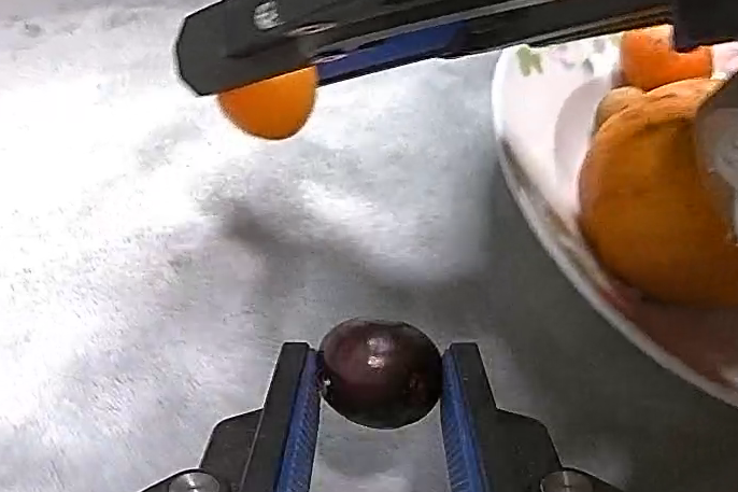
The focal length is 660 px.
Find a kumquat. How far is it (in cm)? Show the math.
Location: (270, 108)
Edge pixels: (230, 122), (315, 96)
Apparent size = sqrt((315 - 230)**2 + (122 - 96)**2) = 89 px
True size ~ 2.1 cm
Depth = focal length * true size / apparent size = 660 * 2.1 / 89 = 15.6 cm
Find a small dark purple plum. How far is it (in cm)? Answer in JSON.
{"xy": [380, 371], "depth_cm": 11.6}
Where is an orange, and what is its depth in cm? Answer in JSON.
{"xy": [663, 210], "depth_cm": 14.8}
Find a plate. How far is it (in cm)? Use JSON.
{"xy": [528, 135], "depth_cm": 19.0}
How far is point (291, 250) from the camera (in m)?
0.175
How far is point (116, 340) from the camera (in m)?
0.146
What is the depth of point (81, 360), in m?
0.141
